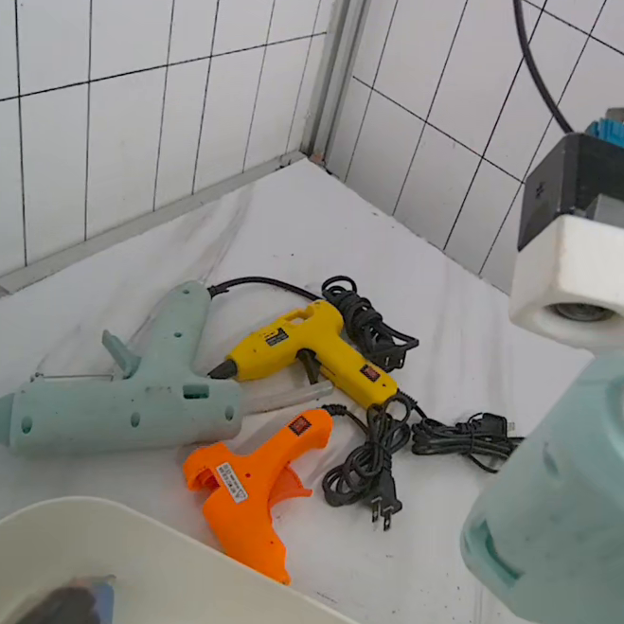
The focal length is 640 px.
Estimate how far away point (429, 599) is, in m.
0.422
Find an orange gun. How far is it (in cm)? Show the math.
Location: (254, 479)
Endpoints: (184, 463), (301, 496)
Apparent size = sqrt((301 - 184)^2 + (496 - 463)^2) = 122 px
Physical size: about 8.0 cm
Depth = focal length * physical size / apparent size = 640 * 8.0 / 122 = 42.0 cm
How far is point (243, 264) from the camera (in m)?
0.606
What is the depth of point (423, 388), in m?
0.562
